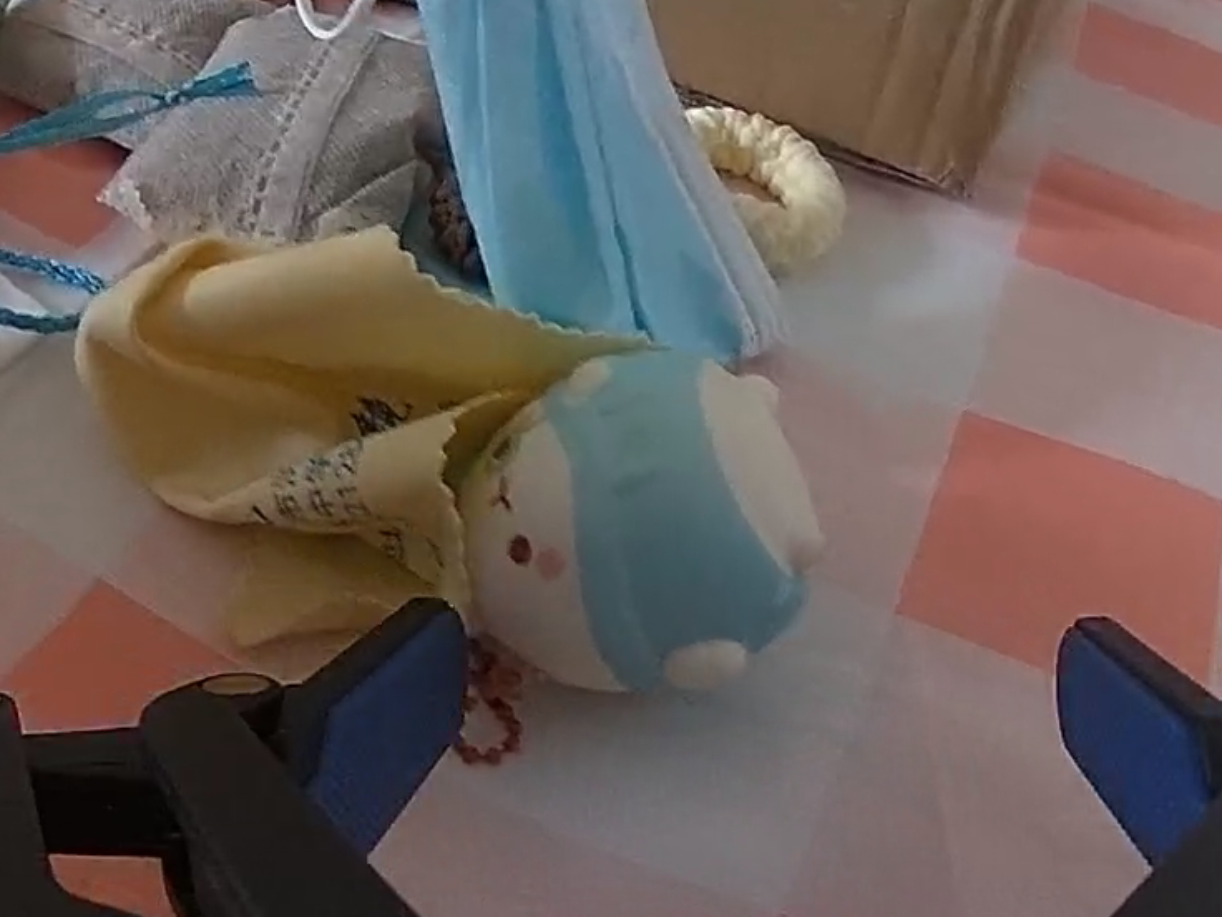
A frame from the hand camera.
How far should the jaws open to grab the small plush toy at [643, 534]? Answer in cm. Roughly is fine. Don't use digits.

Five centimetres

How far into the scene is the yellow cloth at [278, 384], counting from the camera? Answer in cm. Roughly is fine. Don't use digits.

Seventeen centimetres

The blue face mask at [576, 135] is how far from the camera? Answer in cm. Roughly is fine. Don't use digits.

Nineteen centimetres

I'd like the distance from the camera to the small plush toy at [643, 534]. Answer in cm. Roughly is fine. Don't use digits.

Fifteen centimetres

